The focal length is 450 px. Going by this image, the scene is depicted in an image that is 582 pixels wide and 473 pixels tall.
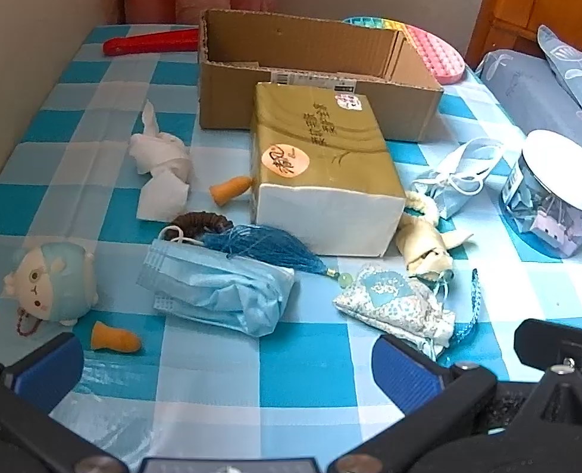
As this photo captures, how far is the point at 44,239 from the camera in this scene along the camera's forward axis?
277 mm

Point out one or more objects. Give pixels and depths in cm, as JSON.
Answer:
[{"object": "small plush toy", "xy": [52, 282], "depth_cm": 21.0}, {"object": "white lid", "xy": [569, 168], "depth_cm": 32.8}, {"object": "floral sachet", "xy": [394, 306], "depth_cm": 26.2}, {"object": "gold tissue pack", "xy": [322, 166], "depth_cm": 27.6}, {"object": "brown cardboard box", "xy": [319, 78], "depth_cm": 36.1}, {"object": "crumpled blue face mask", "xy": [215, 288], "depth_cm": 24.1}]

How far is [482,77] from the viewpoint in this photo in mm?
1141

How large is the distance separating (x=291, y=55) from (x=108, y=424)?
41.8 cm

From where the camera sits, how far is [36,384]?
97 mm

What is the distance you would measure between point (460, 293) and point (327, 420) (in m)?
0.142

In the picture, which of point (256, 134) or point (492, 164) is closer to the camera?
point (256, 134)

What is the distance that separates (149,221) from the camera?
12.01 inches

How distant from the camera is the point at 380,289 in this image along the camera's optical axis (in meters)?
0.270

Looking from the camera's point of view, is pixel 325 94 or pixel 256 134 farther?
pixel 325 94

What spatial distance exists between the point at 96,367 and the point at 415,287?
19.8 cm

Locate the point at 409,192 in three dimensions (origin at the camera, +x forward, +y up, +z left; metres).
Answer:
(0.353, 0.035, -0.097)

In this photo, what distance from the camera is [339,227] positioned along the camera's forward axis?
0.288 metres

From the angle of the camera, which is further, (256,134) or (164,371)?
(256,134)

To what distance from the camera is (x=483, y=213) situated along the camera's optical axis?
37.4 cm

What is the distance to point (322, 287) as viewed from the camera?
0.290 metres

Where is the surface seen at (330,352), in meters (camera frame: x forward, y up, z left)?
(0.257, -0.069, -0.025)
